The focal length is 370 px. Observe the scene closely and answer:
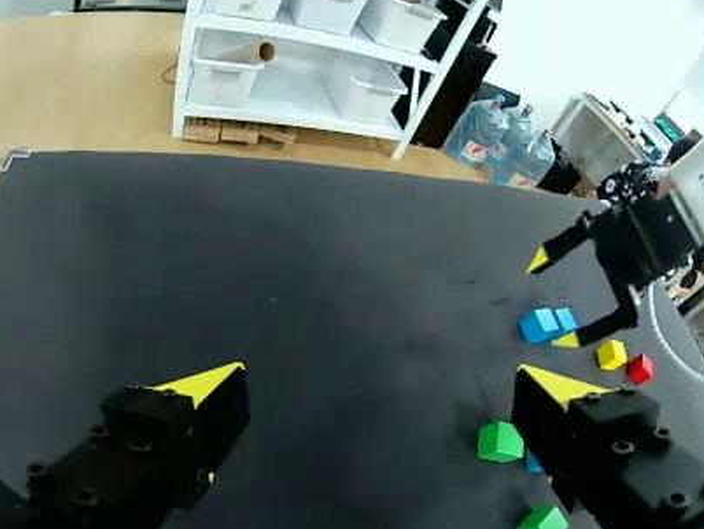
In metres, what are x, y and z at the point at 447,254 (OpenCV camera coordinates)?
(0.114, -0.011, 0.431)

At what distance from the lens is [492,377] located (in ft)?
1.126

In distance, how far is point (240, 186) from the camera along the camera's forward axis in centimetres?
37.8

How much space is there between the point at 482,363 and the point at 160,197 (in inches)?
14.35

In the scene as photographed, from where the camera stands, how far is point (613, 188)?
3.709ft

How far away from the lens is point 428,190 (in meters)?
0.501

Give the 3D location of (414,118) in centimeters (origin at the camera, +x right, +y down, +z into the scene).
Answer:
(29.9, -71.3, 168.5)

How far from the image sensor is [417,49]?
1.386m

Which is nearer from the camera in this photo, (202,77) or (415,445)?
(415,445)

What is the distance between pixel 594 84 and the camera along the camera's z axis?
2102mm

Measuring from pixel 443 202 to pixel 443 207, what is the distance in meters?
0.013

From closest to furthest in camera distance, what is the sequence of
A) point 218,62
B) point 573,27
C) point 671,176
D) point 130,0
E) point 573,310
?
point 671,176, point 573,310, point 218,62, point 573,27, point 130,0

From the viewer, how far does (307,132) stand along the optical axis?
1726 mm

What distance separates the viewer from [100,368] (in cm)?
21.8

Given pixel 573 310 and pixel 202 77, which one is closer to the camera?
pixel 573 310

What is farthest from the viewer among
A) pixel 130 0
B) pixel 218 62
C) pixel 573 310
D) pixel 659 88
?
pixel 659 88

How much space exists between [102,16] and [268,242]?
2.906 meters

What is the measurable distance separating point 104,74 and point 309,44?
1148 millimetres

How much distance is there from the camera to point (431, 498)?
24.9 cm

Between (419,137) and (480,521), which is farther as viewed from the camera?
(419,137)

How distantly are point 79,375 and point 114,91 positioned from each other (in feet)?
5.987

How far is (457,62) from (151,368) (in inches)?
72.58

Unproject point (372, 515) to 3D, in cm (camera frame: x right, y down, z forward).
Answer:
(1.1, 18.8, 22.8)
